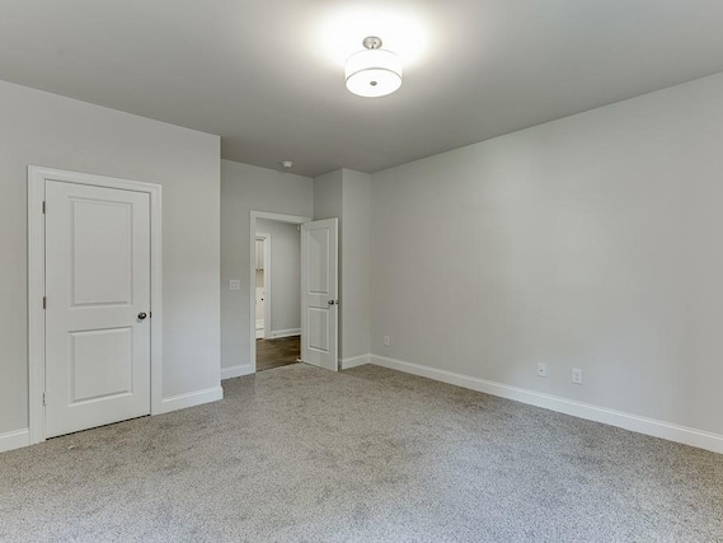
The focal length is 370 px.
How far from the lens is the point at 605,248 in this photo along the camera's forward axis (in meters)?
3.07

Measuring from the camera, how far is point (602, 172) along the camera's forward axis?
309 centimetres

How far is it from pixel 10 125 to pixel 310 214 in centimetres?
323

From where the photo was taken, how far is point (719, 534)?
174cm

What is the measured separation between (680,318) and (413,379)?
8.74 ft

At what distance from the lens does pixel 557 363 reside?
3370mm

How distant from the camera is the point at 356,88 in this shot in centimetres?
239

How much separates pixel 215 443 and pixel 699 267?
381cm

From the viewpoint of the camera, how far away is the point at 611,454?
253 centimetres

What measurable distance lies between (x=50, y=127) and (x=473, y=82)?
10.7 feet

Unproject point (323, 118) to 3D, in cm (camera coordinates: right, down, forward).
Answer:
(-34, -138, 339)

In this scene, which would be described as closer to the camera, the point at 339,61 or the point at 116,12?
the point at 116,12

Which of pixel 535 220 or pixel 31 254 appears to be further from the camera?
pixel 535 220

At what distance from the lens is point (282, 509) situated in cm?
204

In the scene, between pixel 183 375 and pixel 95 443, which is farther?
pixel 183 375

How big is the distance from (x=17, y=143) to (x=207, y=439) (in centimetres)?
263

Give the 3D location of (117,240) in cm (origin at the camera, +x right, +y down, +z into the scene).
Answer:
(-208, -26, 327)

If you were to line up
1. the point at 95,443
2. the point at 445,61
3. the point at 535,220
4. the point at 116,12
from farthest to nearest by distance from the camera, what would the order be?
the point at 535,220
the point at 95,443
the point at 445,61
the point at 116,12

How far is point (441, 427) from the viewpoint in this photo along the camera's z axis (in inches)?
120

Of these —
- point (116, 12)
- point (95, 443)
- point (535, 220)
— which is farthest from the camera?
point (535, 220)

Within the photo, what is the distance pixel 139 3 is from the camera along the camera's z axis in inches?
78.0

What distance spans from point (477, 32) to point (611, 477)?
9.25 feet

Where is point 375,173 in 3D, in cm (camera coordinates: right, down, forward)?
(21, -138, 522)
